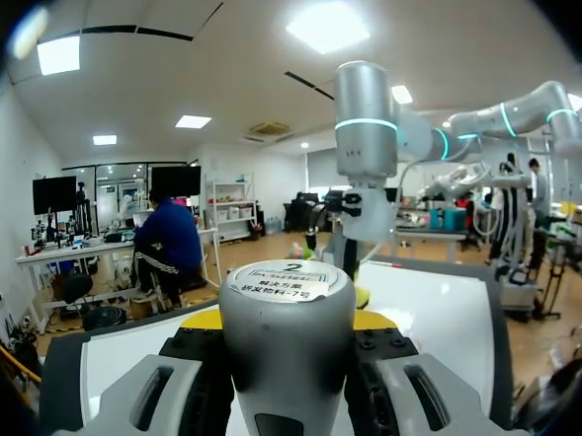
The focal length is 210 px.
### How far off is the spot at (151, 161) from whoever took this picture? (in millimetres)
4607 millimetres or so.

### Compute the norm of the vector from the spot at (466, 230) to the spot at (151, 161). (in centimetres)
Straight line: 638.5 centimetres.

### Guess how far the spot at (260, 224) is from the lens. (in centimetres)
It's roughly 550.4 centimetres from the lens.

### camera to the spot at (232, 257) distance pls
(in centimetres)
Estimated at 363.0 centimetres.

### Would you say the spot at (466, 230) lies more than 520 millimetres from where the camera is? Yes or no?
yes

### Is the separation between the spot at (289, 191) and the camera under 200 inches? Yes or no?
no

